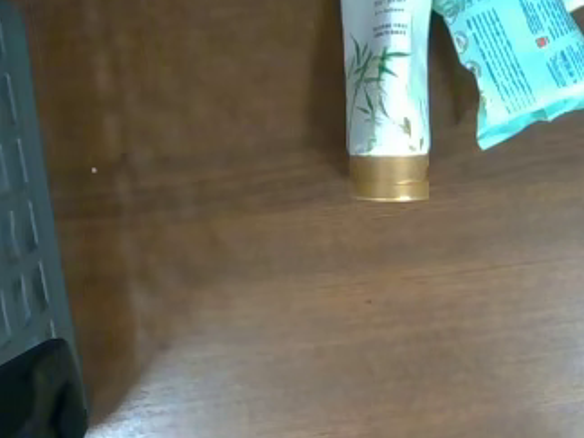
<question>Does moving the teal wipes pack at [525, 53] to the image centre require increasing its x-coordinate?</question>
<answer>No</answer>
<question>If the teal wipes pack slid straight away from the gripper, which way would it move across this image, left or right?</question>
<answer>Right</answer>
